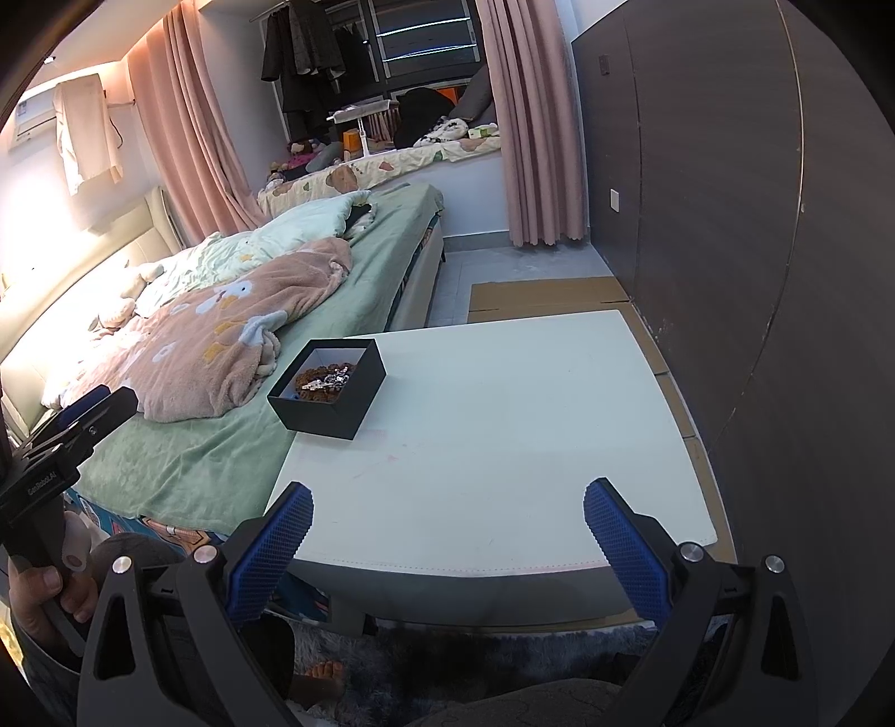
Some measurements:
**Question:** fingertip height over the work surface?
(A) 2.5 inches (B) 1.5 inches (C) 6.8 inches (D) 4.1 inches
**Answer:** (C) 6.8 inches

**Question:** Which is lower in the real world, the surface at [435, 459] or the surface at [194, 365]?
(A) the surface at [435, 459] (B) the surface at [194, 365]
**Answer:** (A) the surface at [435, 459]

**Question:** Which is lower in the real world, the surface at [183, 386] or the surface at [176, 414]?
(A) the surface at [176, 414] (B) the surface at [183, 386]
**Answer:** (A) the surface at [176, 414]

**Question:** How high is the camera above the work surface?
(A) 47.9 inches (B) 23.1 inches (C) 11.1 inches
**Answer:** (C) 11.1 inches

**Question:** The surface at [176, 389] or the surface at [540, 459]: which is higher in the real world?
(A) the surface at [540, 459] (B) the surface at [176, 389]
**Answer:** (B) the surface at [176, 389]

